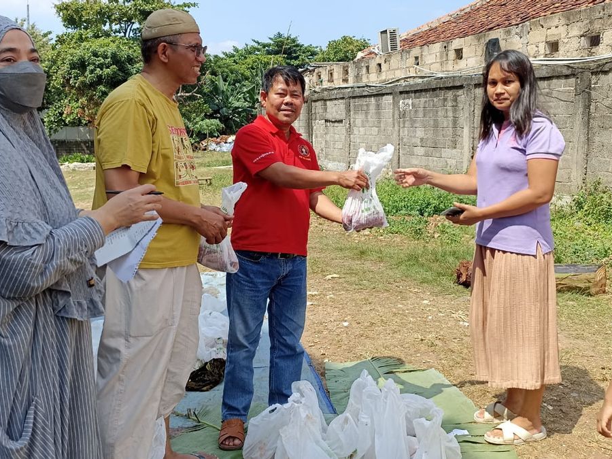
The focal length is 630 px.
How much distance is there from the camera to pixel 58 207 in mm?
1882

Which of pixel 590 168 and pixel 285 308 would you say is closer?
pixel 285 308

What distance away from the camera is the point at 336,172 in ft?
10.2

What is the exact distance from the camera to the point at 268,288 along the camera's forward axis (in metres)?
3.12

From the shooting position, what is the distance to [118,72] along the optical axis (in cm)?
2378

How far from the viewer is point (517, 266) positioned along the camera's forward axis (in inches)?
120

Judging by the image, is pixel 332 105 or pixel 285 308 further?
pixel 332 105

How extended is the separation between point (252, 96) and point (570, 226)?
22.8 meters

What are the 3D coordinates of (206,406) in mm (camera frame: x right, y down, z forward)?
(-556, 994, 3590)

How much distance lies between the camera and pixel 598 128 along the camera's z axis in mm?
8298

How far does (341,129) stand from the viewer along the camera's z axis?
16084 mm

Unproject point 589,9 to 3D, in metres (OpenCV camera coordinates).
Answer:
(4.28, -3.32, 9.37)

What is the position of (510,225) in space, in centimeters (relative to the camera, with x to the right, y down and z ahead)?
(100, -2, 306)

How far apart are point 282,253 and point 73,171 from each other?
20.3m

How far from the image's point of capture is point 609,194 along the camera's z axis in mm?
8152

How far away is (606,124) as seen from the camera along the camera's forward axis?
8.16m

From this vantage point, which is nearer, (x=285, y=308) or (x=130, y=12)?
(x=285, y=308)

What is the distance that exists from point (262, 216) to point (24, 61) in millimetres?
1424

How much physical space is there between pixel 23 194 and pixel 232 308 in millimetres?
1549

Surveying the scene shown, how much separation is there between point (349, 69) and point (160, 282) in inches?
603

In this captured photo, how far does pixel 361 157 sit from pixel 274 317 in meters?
0.94

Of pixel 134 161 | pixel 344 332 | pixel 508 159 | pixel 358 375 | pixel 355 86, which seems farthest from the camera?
pixel 355 86

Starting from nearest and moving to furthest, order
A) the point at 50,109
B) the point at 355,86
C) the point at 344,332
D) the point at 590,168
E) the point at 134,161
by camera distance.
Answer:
the point at 134,161, the point at 344,332, the point at 590,168, the point at 355,86, the point at 50,109
